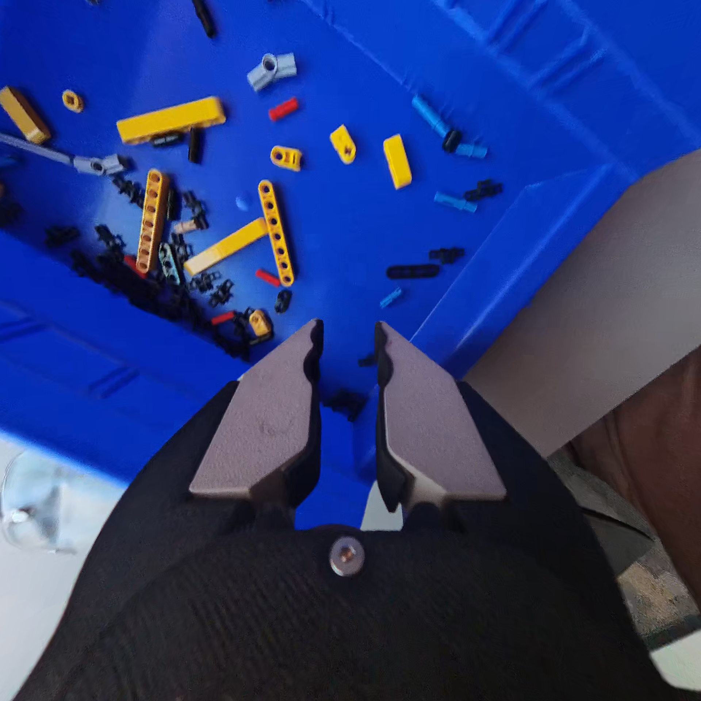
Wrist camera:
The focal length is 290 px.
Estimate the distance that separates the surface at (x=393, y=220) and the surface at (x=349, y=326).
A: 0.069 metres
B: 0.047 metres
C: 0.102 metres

A

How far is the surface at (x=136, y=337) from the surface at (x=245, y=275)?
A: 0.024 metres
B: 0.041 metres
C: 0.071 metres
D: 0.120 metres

C

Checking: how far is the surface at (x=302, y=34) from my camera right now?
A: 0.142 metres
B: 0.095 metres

A

